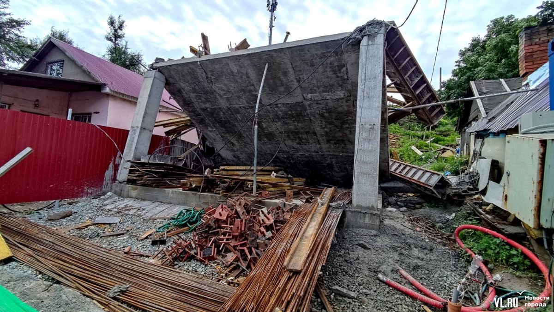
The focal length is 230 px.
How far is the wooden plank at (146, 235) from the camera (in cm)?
437.5
